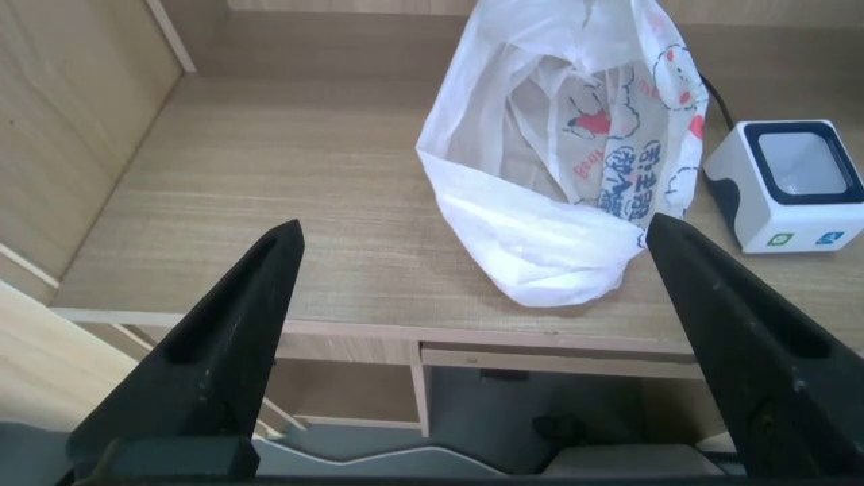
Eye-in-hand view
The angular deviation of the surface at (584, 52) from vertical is 6°.
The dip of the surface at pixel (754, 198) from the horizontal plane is 88°.
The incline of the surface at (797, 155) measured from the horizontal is 8°.
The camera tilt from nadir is 34°.
